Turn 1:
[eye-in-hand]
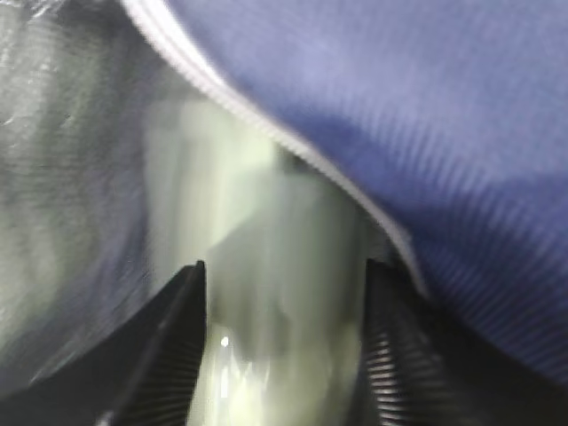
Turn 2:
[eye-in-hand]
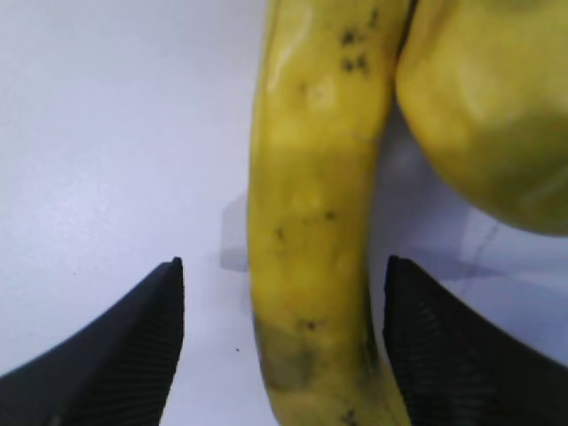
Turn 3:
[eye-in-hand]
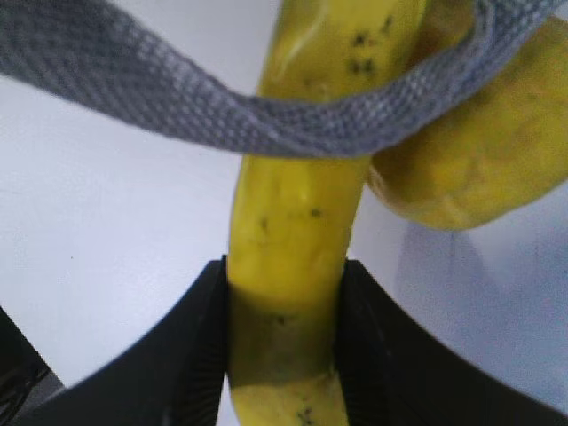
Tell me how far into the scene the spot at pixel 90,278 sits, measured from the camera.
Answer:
21.8 centimetres.
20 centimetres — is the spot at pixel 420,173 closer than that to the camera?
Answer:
Yes.
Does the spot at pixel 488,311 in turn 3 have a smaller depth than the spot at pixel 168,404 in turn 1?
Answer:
No.
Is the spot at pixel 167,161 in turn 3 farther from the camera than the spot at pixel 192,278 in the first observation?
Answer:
Yes.
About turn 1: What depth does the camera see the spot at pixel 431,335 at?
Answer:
8.1 centimetres.
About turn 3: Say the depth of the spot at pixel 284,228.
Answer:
9.3 centimetres.
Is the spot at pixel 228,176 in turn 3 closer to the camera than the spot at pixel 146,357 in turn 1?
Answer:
No.
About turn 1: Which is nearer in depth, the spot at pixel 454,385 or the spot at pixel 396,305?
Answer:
The spot at pixel 454,385.
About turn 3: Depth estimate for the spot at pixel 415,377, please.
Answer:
6.7 centimetres.
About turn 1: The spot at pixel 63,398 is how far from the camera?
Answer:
6.2 centimetres.
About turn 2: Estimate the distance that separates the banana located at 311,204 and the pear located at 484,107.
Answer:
4.0 centimetres.
